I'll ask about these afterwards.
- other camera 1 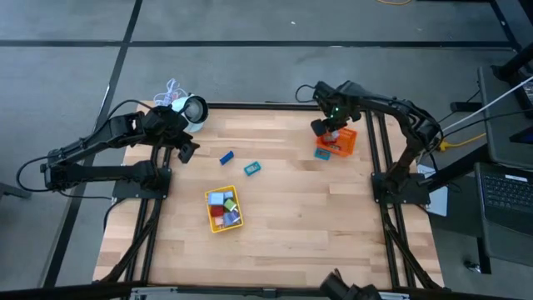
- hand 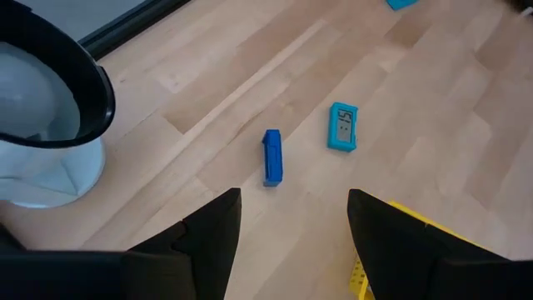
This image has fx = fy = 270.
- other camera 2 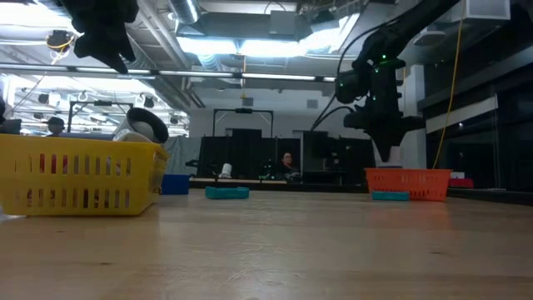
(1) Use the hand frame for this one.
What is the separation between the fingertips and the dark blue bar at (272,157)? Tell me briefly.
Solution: Something like 8.1 inches.
